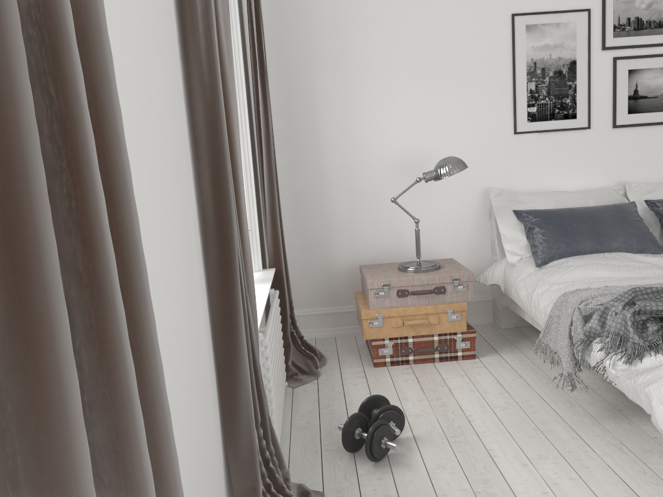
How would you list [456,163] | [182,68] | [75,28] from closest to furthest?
1. [75,28]
2. [182,68]
3. [456,163]

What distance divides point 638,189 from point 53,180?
14.1 feet

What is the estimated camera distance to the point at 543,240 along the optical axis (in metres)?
3.55

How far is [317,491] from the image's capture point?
2.25 meters

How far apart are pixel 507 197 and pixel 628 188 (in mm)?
878

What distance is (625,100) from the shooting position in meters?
4.05

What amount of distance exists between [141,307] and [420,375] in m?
3.05

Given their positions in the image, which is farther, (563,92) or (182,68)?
(563,92)

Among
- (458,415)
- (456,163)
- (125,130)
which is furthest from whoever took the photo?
(456,163)

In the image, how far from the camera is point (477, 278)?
13.1 ft

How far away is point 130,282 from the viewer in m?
0.48

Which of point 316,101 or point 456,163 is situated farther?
point 316,101

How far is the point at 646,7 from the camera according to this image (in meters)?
3.96

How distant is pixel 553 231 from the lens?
356cm

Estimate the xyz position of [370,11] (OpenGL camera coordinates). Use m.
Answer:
(0.26, 1.60, -3.89)

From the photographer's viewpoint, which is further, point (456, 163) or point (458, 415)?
point (456, 163)

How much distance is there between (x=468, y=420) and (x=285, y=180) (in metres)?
2.07

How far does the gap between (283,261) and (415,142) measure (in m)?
1.36

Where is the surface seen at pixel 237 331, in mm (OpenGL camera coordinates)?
(-280, -247, -1708)

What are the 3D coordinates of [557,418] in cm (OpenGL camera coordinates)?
(107, -81, -273)

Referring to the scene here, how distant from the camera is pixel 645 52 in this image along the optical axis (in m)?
4.01

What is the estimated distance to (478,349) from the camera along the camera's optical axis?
12.2 feet

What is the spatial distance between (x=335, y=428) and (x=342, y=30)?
8.54ft
